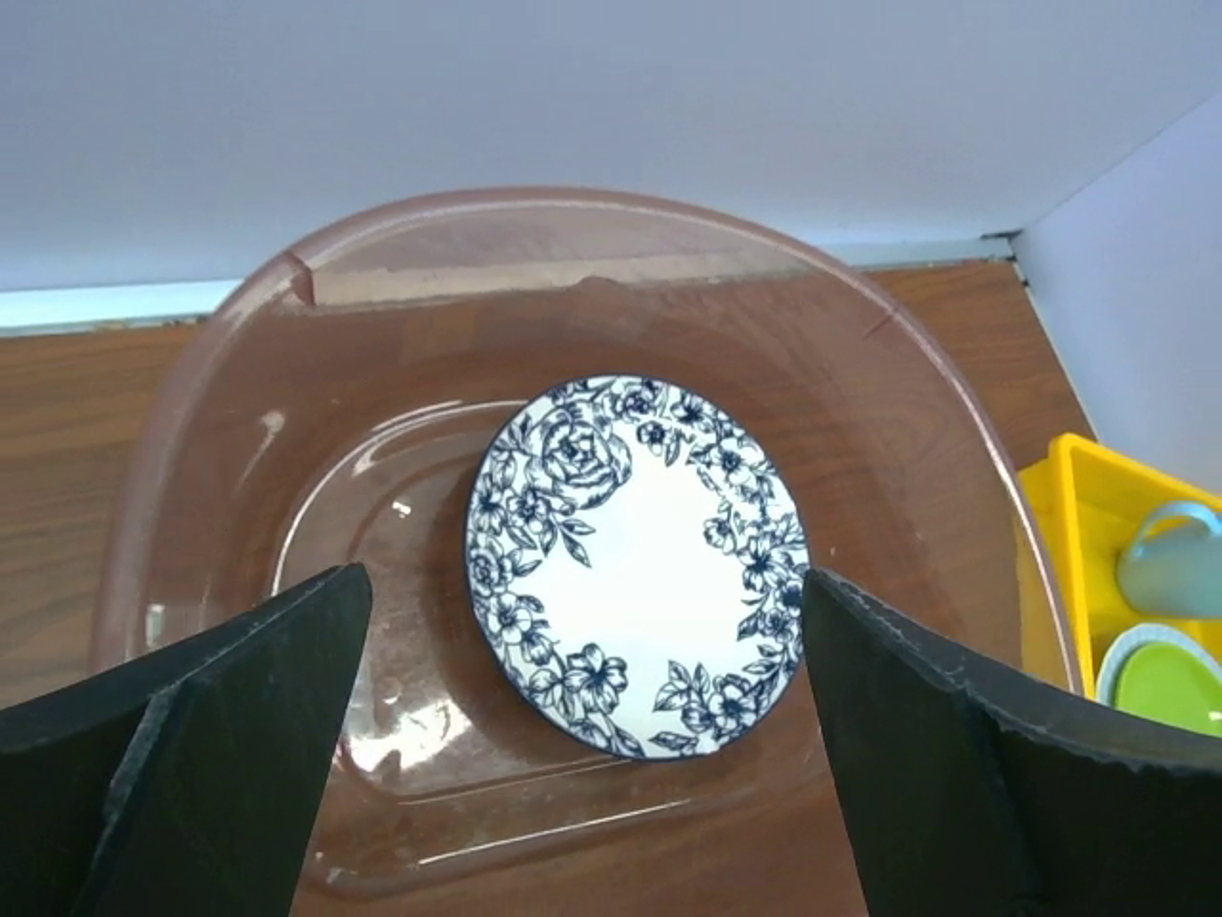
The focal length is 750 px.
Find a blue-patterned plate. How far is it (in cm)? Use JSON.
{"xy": [638, 558], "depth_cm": 42.5}
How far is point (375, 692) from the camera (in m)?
0.387
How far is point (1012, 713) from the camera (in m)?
0.078
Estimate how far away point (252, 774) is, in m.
0.101
